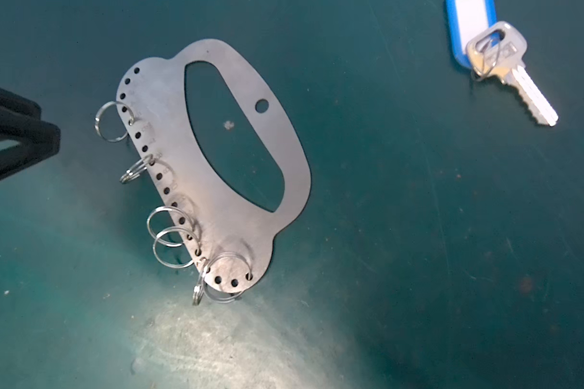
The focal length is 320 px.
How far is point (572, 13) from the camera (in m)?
0.154
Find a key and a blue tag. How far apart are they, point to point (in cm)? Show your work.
Key: at (495, 50), depth: about 15.6 cm
Blue tag: at (472, 19), depth: about 16.1 cm
Offset in the image plane: about 1.9 cm
Depth offset = 16.1 - 15.6 = 0.5 cm
Straight-line distance = sqrt(offset in the image plane^2 + depth offset^2) = sqrt(1.9^2 + 0.5^2) = 2.0 cm
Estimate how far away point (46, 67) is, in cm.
22.3
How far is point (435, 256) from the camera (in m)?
0.153
